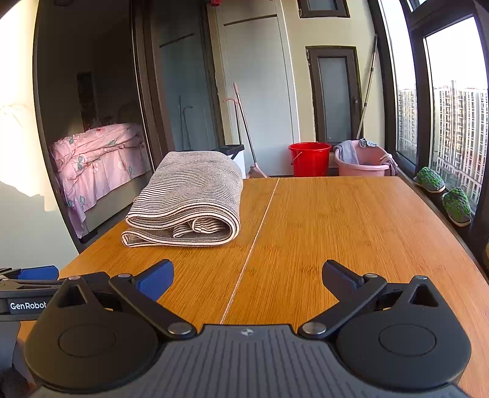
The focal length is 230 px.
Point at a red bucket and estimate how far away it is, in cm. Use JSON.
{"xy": [309, 159], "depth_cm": 163.6}
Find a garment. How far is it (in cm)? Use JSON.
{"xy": [189, 202], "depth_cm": 26.3}
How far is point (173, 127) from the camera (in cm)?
182.4
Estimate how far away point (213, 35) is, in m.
1.633
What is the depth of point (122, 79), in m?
2.188
